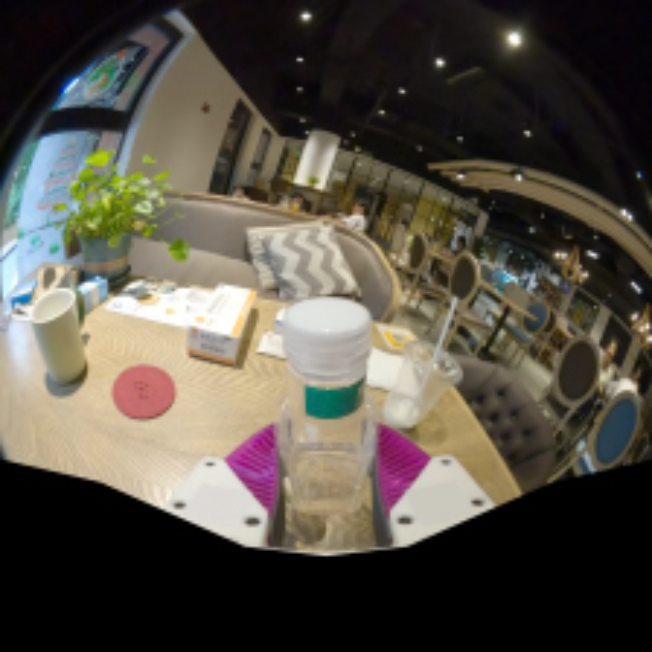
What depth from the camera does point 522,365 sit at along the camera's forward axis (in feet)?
9.275

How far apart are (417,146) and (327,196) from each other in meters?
2.135

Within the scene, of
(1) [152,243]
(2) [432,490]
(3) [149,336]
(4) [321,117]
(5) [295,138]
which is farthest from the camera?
(5) [295,138]

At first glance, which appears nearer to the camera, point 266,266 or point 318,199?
point 266,266

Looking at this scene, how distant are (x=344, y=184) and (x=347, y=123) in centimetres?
165.4

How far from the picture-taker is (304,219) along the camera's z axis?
1.347m

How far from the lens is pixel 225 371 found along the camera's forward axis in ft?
1.071

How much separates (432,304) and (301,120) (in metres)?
4.289

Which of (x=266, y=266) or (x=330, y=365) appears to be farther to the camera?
(x=266, y=266)

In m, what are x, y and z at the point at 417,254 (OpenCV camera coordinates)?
(1.046, -0.810, 2.720)

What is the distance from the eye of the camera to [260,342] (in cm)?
41.2

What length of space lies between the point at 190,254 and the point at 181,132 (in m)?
1.555

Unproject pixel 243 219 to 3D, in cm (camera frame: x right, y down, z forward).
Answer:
(-46.3, -58.6, 127.7)

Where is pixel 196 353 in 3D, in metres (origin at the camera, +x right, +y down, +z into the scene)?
(-0.183, 0.040, 0.324)

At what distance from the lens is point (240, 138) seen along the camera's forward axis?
3.203m

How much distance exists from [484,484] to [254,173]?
6011mm

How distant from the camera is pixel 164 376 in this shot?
272mm

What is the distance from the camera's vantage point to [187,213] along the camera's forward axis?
1204 millimetres

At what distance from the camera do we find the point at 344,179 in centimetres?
536.3

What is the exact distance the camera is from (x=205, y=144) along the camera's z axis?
2.098m

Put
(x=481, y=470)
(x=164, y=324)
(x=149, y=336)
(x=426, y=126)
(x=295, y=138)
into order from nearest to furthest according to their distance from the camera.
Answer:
1. (x=481, y=470)
2. (x=149, y=336)
3. (x=164, y=324)
4. (x=426, y=126)
5. (x=295, y=138)

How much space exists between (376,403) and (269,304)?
1.018 ft

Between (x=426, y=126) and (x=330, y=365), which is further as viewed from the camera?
(x=426, y=126)
